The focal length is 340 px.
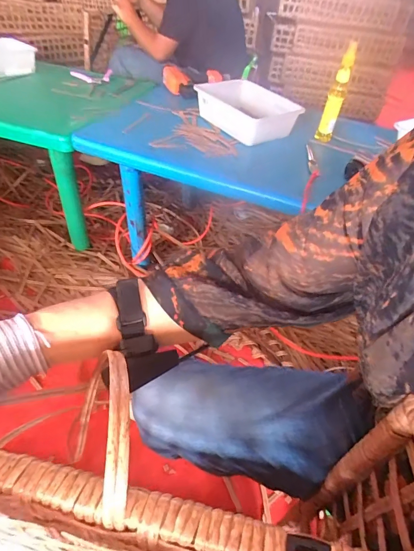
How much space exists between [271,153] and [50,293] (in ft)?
2.717

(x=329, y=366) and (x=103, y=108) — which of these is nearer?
(x=329, y=366)

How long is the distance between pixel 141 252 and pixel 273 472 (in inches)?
33.44

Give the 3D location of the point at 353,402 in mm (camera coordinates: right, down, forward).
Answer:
(178, 154, 408)

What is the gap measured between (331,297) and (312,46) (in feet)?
7.195

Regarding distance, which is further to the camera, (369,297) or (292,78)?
(292,78)

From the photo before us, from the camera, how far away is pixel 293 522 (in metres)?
0.511

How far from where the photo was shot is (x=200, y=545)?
0.593ft

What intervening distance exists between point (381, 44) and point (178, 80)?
1604 mm

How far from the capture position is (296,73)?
207.5 cm

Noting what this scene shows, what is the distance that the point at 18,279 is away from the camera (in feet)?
3.796

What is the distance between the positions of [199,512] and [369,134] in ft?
3.512

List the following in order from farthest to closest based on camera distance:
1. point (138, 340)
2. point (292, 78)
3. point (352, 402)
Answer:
1. point (292, 78)
2. point (352, 402)
3. point (138, 340)

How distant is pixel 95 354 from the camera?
1.056 feet

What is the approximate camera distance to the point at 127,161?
82.9 cm

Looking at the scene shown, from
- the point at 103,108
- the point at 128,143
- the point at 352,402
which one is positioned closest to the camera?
the point at 352,402

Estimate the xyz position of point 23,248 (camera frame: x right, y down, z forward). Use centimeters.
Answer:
(-69.2, -10.2, 126.9)

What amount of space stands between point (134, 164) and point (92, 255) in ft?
1.684

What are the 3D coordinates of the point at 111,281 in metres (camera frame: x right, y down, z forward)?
(-0.323, 0.021, 1.139)

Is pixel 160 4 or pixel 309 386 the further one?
pixel 160 4

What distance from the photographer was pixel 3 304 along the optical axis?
3.605 ft

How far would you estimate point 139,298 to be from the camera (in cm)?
33.2

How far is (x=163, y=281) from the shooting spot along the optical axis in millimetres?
342
